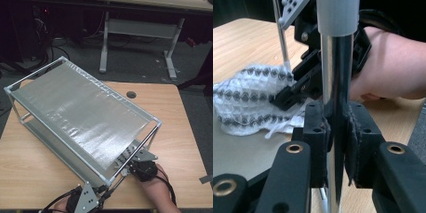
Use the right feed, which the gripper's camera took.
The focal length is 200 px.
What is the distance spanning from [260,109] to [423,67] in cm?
19.6

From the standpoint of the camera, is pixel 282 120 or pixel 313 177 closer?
pixel 313 177

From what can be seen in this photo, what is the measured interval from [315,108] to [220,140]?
0.196 metres

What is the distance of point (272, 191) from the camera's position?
5.3cm

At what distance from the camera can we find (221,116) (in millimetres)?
246

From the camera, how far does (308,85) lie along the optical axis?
8.56 inches

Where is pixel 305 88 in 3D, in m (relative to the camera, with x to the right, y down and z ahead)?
(-0.016, -0.019, 0.222)

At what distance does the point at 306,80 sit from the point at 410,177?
0.179 m

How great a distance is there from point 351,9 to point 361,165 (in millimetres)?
58

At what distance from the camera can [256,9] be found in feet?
4.386

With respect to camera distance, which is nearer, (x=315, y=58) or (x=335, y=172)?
(x=335, y=172)

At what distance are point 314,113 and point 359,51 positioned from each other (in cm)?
12.9

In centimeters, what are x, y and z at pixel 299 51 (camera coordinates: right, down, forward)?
(-4.2, -11.8, 43.5)

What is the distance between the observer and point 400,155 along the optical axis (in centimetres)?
6.9

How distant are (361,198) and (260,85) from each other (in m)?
0.164

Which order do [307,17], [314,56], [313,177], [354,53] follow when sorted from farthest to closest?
1. [314,56]
2. [354,53]
3. [307,17]
4. [313,177]

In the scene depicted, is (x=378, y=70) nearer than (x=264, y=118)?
Yes

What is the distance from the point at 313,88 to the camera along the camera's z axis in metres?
0.221

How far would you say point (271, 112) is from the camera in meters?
0.259

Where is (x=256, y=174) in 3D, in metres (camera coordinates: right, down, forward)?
(-0.067, 0.072, 0.212)

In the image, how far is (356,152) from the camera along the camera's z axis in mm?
80

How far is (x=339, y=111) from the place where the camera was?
0.089 m

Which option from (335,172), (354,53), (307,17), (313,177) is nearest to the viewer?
(313,177)
